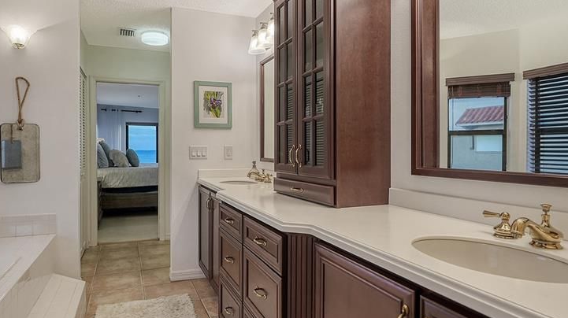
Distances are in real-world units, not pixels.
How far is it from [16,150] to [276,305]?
8.05 feet

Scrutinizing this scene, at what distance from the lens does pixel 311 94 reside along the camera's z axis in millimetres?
1728

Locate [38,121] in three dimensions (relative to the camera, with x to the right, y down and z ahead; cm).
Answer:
(-204, -31, 254)

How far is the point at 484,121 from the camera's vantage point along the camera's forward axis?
52.7 inches

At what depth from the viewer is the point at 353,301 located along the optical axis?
102 cm

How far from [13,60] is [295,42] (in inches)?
91.3

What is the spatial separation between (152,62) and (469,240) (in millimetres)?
3975

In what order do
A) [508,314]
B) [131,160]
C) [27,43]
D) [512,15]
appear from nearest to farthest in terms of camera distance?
[508,314], [512,15], [27,43], [131,160]

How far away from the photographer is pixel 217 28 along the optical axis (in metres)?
3.15

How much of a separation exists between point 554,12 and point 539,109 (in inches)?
11.8

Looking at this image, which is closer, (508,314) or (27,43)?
(508,314)

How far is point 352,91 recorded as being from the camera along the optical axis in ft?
5.27

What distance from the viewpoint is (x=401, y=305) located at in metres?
0.85

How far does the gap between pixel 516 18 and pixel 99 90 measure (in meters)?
7.11

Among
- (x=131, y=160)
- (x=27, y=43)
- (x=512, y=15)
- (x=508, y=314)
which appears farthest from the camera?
(x=131, y=160)

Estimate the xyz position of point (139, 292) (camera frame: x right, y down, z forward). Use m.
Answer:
(-1.22, 1.11, 2.64)

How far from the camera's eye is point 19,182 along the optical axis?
8.06ft

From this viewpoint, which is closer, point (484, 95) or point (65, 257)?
point (484, 95)

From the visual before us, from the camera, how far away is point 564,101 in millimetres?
1118

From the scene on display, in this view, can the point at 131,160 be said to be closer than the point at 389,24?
No

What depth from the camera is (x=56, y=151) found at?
8.54ft

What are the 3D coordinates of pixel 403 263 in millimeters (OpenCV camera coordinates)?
(278, 248, 830)

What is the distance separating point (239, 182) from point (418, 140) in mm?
1688
